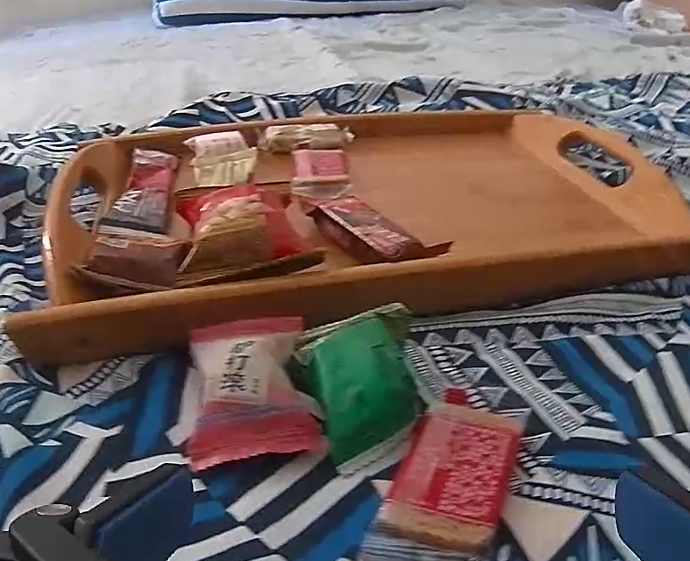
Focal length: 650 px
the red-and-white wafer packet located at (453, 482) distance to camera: 199mm
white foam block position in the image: not visible
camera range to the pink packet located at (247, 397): 220mm
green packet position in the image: (365, 393)
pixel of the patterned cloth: (588, 371)
